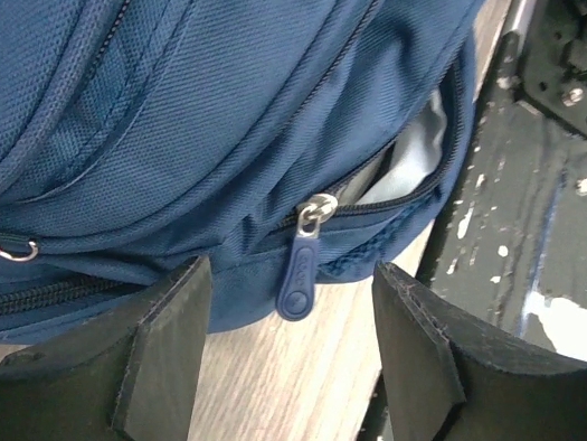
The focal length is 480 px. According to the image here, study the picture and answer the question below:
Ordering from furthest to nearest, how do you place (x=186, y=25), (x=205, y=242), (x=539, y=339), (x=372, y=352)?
(x=539, y=339) → (x=372, y=352) → (x=205, y=242) → (x=186, y=25)

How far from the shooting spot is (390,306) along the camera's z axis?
0.121m

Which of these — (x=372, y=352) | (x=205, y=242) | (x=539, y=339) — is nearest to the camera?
(x=205, y=242)

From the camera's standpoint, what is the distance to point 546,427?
52mm

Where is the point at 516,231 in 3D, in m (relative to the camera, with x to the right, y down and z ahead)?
(0.126, 0.006, 0.271)

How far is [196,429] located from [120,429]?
137mm

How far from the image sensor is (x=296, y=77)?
142 millimetres

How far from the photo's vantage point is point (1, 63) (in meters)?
0.107

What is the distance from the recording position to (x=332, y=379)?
0.733ft

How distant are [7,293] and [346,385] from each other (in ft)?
0.479

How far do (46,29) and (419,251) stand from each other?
0.646 ft

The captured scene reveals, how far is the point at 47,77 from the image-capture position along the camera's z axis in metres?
0.108

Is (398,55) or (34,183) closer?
(34,183)

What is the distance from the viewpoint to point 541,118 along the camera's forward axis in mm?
293

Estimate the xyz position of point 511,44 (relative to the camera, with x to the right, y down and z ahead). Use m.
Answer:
(0.135, -0.109, 0.294)

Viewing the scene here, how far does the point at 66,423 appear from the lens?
58 millimetres

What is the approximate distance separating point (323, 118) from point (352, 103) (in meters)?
0.017

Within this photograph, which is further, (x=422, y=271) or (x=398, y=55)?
(x=422, y=271)

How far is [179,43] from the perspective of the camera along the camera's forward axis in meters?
0.118

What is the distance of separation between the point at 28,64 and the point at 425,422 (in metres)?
0.112

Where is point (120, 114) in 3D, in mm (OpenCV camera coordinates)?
(-43, -26, 120)

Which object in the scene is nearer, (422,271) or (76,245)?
(76,245)

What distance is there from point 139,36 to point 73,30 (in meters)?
0.015
